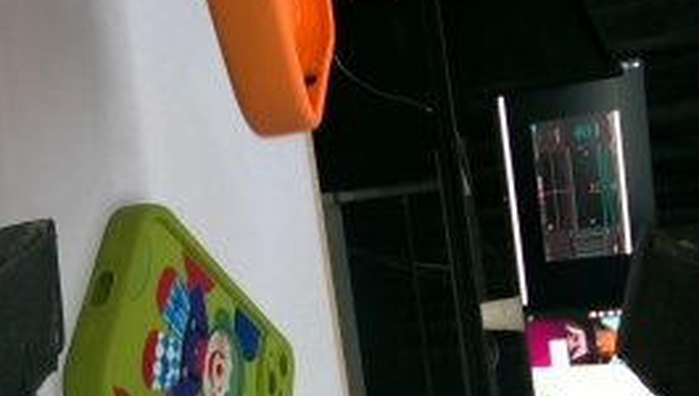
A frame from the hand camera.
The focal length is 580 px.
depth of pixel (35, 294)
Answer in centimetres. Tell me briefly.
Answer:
Somewhere near 7 cm.
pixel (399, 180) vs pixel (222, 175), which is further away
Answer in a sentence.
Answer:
The farther one is pixel (399, 180).
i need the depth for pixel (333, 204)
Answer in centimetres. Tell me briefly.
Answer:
Approximately 193 cm.
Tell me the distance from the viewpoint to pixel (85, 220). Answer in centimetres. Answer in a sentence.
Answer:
It's 17 cm away.
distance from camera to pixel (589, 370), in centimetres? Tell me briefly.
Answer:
Around 197 cm.
